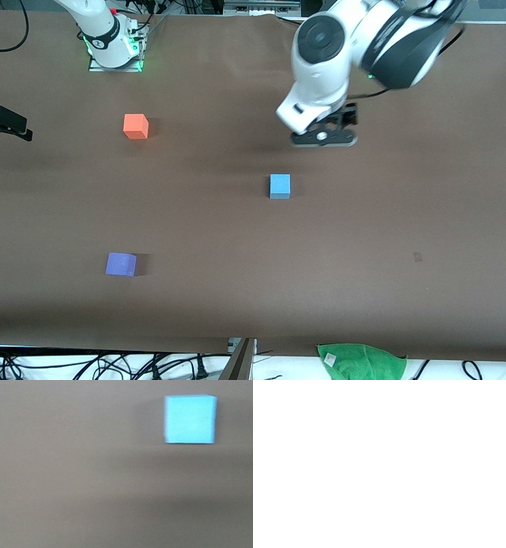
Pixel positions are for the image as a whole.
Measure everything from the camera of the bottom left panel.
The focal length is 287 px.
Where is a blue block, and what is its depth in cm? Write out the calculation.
Position in the image: (190, 419)
Opposite edges: (190, 395), (190, 443)
Apparent span = 443 - 395 = 48 px
Physical span ≈ 6.4 cm
Depth = focal length · physical span / apparent span = 287 · 6.4 / 48 = 38.3 cm
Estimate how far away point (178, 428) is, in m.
0.387
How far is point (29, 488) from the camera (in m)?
0.511
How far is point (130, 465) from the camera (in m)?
0.465
